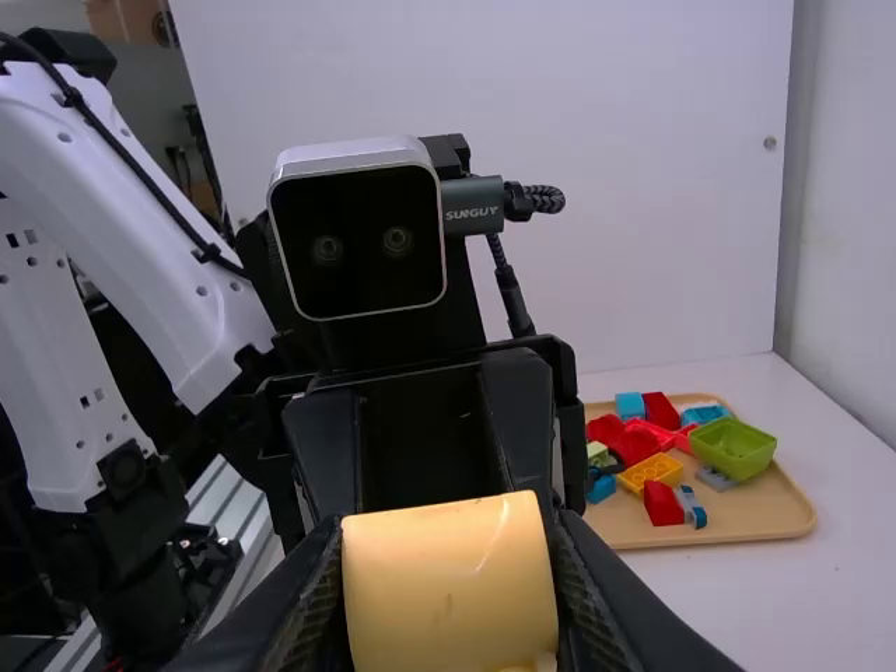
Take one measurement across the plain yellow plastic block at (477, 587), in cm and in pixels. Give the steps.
Real size ≈ 3.1 cm
Endpoints: (344, 604), (550, 578)
Apparent size = √((550 - 344)² + (604 - 578)²) = 208 px
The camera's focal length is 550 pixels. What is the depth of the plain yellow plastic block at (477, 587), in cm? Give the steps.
Distance = focal length × real size / apparent size = 550 × 3.1 / 208 = 8.2 cm
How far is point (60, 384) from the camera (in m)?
0.332
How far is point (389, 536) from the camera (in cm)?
8.4
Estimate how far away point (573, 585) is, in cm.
7.8
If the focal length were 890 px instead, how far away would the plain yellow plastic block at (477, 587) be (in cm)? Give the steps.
Distance = focal length × real size / apparent size = 890 × 3.1 / 208 = 13.3 cm
